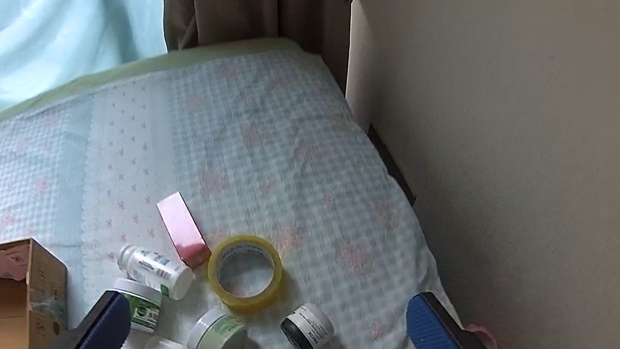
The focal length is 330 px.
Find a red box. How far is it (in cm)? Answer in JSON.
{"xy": [183, 233], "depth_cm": 43.3}
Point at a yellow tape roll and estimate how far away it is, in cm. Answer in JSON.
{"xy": [248, 273], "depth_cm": 43.7}
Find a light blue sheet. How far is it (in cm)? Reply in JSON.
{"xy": [15, 24], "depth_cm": 67.0}
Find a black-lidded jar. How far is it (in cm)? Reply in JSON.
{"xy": [309, 329], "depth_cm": 34.5}
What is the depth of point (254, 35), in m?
0.791
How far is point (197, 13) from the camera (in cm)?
68.1
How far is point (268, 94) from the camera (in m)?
0.627
